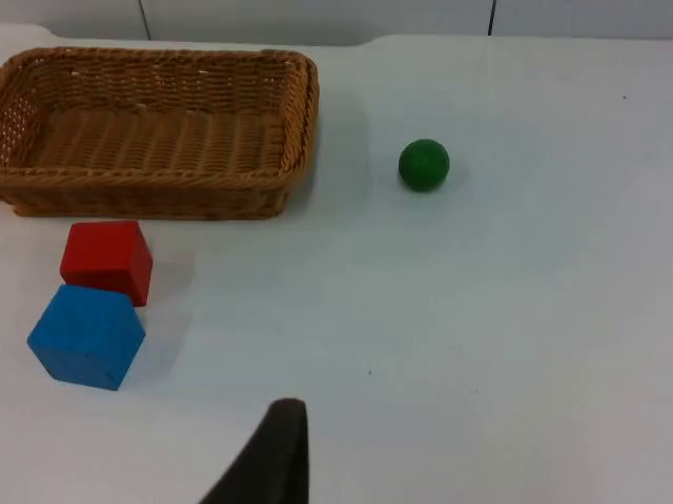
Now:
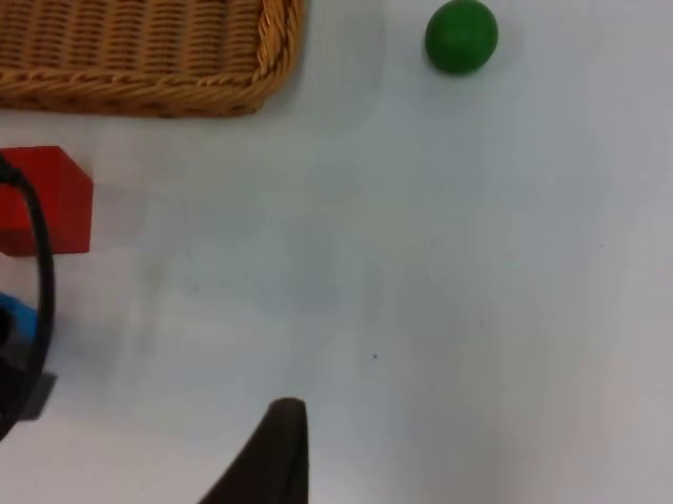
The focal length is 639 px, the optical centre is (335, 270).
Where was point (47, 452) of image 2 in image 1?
[100, 443]
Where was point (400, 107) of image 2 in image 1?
[383, 211]
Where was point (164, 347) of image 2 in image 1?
[202, 366]
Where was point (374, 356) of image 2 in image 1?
[369, 370]
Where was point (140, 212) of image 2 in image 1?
[188, 277]
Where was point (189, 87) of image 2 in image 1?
[235, 177]
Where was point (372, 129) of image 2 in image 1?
[363, 224]
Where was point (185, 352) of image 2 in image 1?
[218, 369]
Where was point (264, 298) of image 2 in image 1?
[282, 331]
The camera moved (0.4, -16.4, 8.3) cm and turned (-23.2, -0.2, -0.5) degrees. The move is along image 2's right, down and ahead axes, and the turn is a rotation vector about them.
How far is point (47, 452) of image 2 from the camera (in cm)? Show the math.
In image 1: (100, 443)
Lens distortion: small
Without the rotation = (100, 443) rotated by (23.2, 0.2, 0.5) degrees = (108, 178)
Disparity in y = 178 - 452 = -274 px
Pixels from centre = 178 - 270 = -92 px
Depth = (focal length · move down - pixels from centre · move ahead) / disparity = (639 · (-16.4) - (-92) · 8.3) / (-274) = (-10479.6 - (-763.6)) / (-274) = -9716 / (-274) = 35.5 cm
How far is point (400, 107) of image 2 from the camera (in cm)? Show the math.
In image 1: (383, 211)
Lens distortion: small
Without the rotation = (383, 211) rotated by (23.2, 0.2, 0.5) degrees = (394, -76)
Disparity in y = -76 - 107 = -183 px
Pixels from centre = -76 - 270 = -346 px
Depth = (focal length · move down - pixels from centre · move ahead) / disparity = (639 · (-16.4) - (-346) · 8.3) / (-183) = (-10479.6 - (-2871.8)) / (-183) = -7607.8 / (-183) = 41.6 cm
